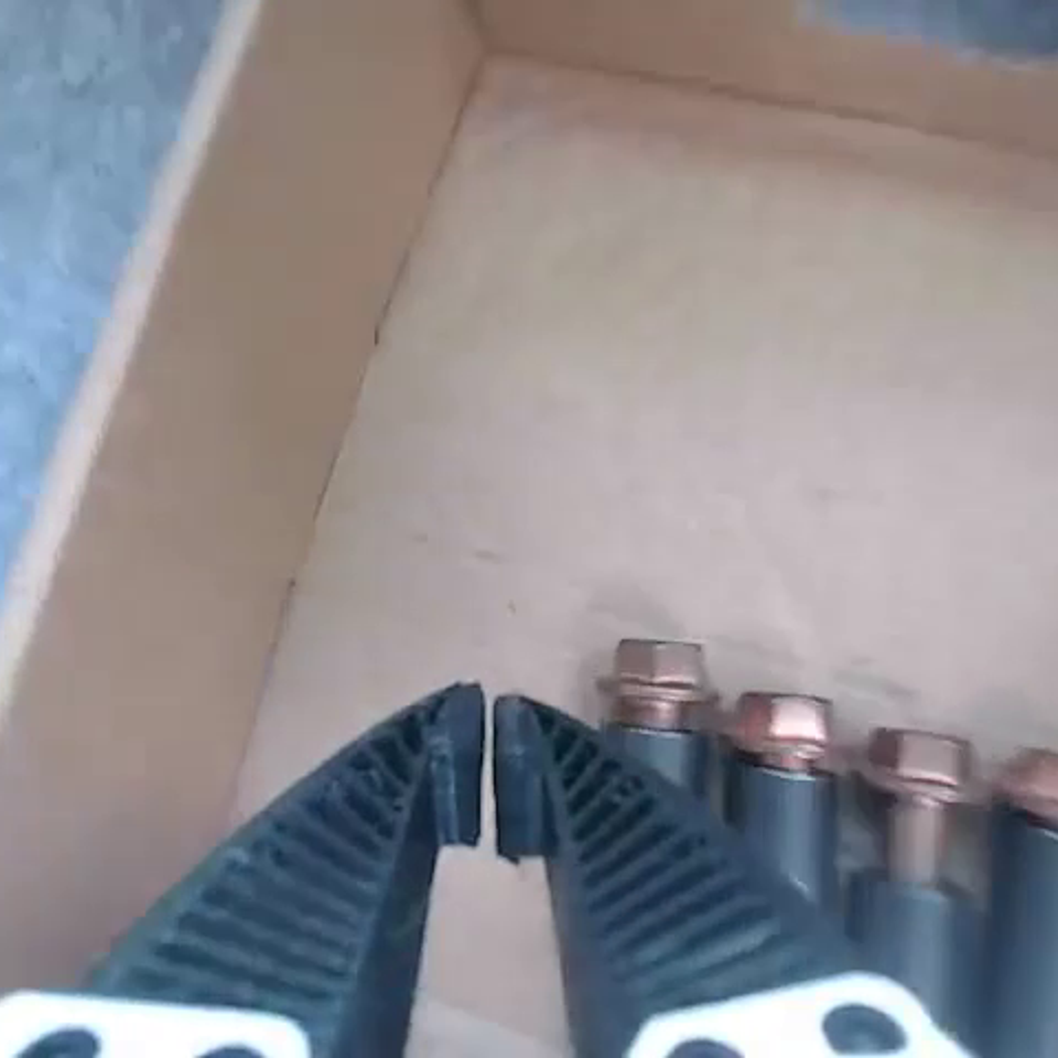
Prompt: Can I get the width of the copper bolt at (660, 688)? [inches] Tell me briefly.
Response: Somewhere near 0.8 inches.

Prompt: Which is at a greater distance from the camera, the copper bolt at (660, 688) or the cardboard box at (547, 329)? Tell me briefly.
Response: Probably the cardboard box.

